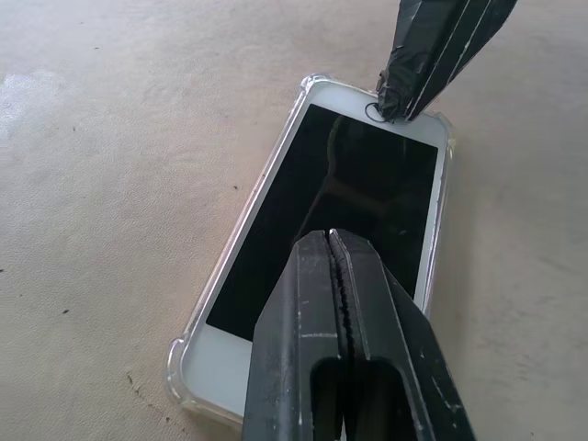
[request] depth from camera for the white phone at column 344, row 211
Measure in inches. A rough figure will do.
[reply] 5 in
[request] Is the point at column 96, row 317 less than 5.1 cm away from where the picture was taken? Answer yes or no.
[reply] no
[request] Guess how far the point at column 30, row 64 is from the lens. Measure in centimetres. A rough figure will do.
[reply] 14 cm
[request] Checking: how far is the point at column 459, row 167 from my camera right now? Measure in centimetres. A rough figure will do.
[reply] 14 cm
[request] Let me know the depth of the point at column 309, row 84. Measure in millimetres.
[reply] 149 mm
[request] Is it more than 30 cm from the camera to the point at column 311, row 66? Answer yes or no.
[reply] no
